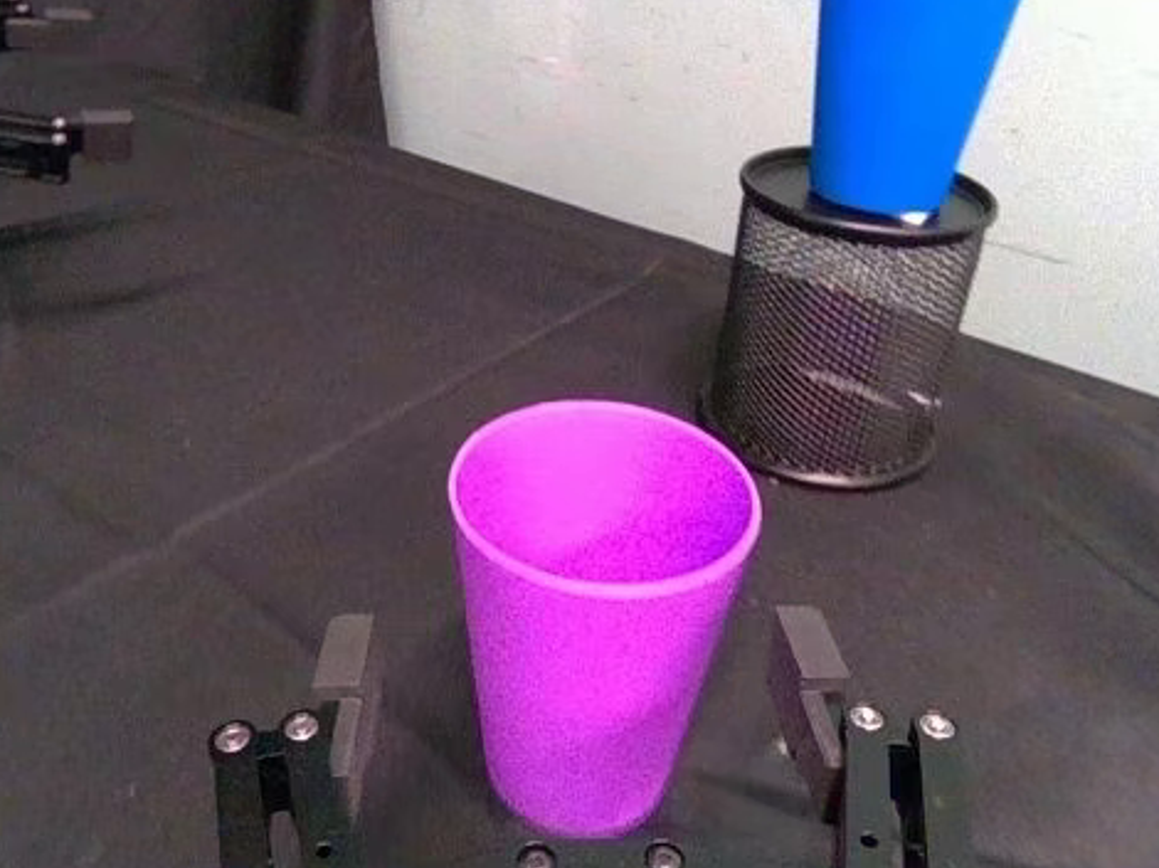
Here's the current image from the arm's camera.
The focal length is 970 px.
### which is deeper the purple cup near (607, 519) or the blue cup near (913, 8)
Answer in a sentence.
Measured from the camera, the farther of the purple cup near (607, 519) and the blue cup near (913, 8) is the blue cup.

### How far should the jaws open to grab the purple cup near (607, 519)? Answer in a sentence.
The purple cup near (607, 519) measures 52 millimetres across.

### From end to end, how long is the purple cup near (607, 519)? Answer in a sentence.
Judging from the image, the purple cup near (607, 519) is about 94 millimetres long.

